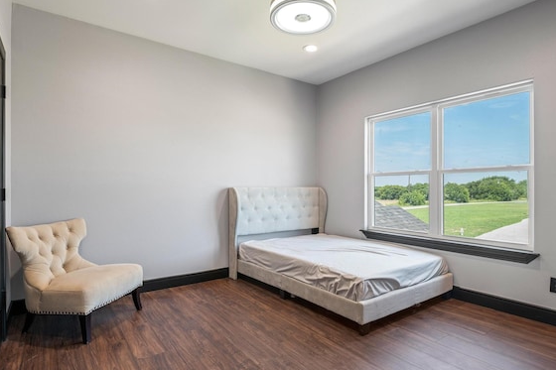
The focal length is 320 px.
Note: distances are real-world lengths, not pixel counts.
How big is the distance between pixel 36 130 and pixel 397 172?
394 cm

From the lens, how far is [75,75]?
3182mm

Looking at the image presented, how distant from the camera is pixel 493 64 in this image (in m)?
3.04

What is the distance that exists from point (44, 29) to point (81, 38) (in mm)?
302

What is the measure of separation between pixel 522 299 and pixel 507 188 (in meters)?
1.02

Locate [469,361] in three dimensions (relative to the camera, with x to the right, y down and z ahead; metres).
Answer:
(1.29, 1.20, 2.10)

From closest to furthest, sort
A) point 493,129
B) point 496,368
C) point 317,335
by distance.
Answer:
point 496,368 → point 317,335 → point 493,129

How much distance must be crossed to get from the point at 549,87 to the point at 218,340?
136 inches

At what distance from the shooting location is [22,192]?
289cm

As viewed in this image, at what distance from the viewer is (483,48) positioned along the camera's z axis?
3118mm

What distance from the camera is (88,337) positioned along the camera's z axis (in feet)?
7.67

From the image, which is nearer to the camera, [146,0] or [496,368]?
[496,368]

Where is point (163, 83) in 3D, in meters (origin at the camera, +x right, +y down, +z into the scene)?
(-1.32, -1.16, 3.68)

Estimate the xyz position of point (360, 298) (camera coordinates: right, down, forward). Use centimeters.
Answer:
(66, 90, 248)

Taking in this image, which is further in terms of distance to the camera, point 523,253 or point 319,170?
point 319,170

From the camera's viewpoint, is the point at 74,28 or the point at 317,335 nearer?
the point at 317,335

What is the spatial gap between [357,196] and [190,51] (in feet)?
9.37

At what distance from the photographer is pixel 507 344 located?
232 centimetres

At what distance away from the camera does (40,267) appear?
2533 mm

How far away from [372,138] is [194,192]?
2.49 meters

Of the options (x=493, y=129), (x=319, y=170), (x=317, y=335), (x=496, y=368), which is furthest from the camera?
(x=319, y=170)

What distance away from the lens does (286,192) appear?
453 cm

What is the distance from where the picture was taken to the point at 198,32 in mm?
3381
